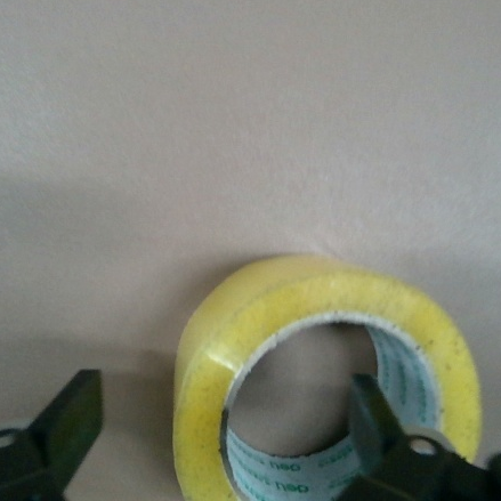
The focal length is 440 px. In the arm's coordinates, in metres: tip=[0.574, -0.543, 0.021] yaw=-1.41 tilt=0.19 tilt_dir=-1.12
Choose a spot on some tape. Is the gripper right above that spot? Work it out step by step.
Tape: pixel (228, 347)
Where the gripper would land: (226, 399)
Offset right in the picture: about -0.002 m
Offset up in the picture: about 0.029 m
Picture right, in the arm's axes = (cos(yaw), sin(yaw)) = (cos(-1.41), sin(-1.41)) = (0.160, -0.987)
Picture up, in the arm's axes = (-sin(yaw), cos(yaw)) = (0.987, 0.160)
Move = offset right * picture right + offset up * picture up = -0.002 * (0.160, -0.987) + 0.029 * (0.987, 0.160) = (0.028, 0.007) m
New position = tip + move = (0.574, -0.543) + (0.028, 0.007) = (0.602, -0.536) m
Length of the move = sqrt(0.028^2 + 0.007^2) = 0.029 m
Lined up (within 0.02 m)? 0.029 >= 0.02, so no
